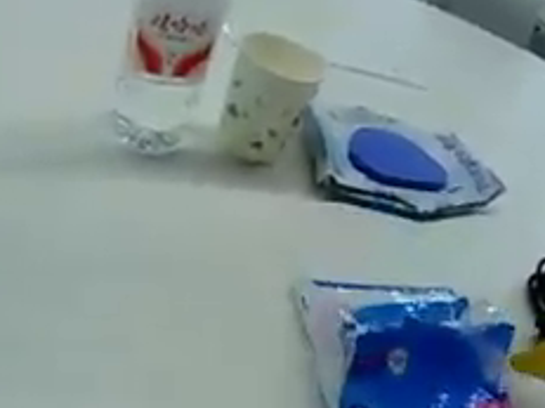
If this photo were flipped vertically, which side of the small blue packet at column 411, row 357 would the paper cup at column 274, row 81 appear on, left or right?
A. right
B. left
B

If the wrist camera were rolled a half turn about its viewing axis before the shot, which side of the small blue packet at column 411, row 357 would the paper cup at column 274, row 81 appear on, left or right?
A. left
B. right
B

